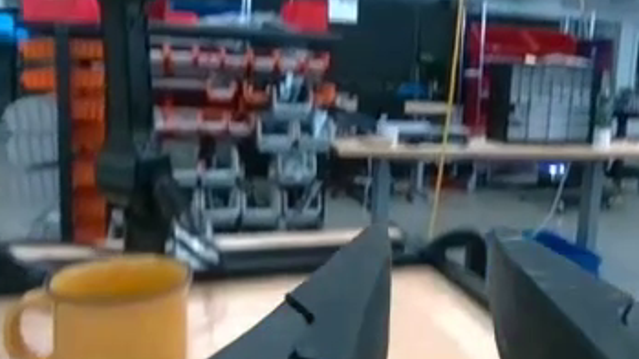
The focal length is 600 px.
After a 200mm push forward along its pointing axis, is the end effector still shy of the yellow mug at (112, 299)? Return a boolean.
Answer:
True
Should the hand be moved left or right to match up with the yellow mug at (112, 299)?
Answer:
Left.
